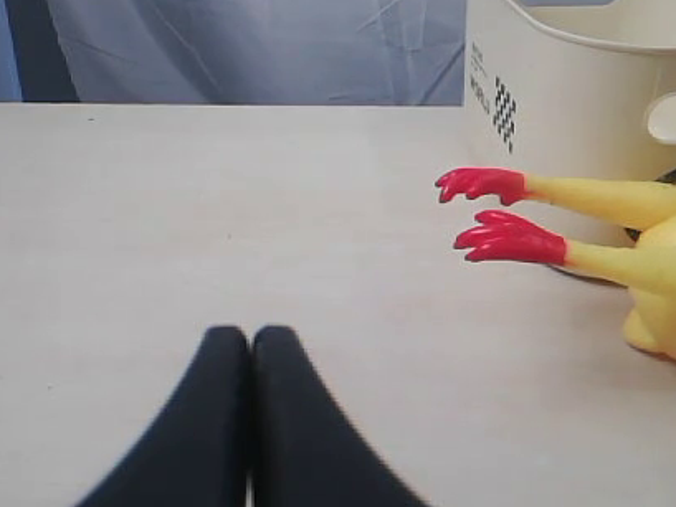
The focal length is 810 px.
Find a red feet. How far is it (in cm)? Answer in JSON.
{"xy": [504, 236], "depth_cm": 35.3}
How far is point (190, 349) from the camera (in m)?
0.422
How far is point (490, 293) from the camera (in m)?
0.459
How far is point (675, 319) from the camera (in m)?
0.373
